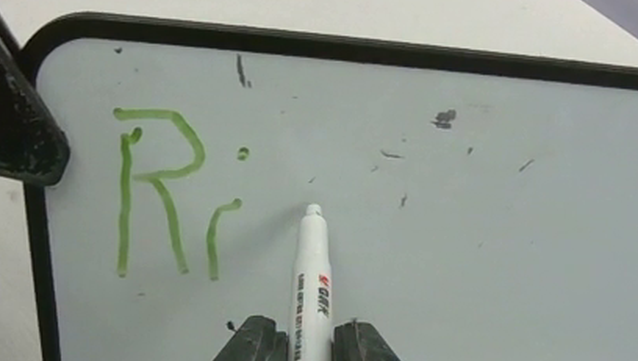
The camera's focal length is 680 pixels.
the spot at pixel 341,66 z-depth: 18.2 cm
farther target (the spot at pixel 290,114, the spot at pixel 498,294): the spot at pixel 498,294
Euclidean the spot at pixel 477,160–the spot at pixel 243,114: 6.9 cm
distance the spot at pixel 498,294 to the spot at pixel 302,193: 7.6 cm
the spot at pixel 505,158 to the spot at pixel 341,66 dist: 5.6 cm
